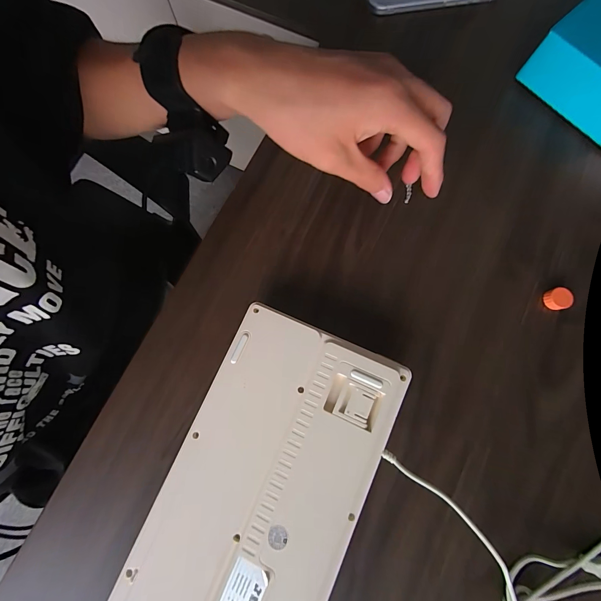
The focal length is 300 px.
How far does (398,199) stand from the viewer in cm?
29.1

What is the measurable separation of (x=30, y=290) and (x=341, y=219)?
243mm

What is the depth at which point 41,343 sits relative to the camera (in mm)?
255

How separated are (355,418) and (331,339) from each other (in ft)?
0.20

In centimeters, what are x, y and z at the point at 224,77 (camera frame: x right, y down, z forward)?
(-4.5, -13.3, 18.2)

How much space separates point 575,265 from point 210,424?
345mm

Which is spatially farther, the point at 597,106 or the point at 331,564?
the point at 597,106

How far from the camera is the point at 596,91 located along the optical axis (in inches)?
11.16

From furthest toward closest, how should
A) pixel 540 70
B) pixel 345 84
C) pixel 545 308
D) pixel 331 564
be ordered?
pixel 540 70 > pixel 545 308 > pixel 331 564 > pixel 345 84

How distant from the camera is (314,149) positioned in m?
0.20

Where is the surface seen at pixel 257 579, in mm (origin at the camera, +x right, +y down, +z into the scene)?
(-29, 187, 204)

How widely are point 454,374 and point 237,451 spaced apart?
18.8 cm

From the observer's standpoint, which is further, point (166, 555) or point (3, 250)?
point (166, 555)

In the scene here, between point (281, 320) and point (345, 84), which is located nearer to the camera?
point (345, 84)

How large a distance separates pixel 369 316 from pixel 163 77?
0.772 feet

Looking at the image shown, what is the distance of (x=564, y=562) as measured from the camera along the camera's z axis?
0.23 metres

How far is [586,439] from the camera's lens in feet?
0.83

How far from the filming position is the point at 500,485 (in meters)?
0.24

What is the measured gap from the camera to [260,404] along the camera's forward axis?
0.23 m

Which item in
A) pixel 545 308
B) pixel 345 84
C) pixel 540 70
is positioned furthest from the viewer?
pixel 540 70

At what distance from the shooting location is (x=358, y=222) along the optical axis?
0.28 m

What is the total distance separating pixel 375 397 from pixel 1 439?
29.1 cm

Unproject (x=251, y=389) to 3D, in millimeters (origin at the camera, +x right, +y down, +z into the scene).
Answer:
(-38, 68, 235)
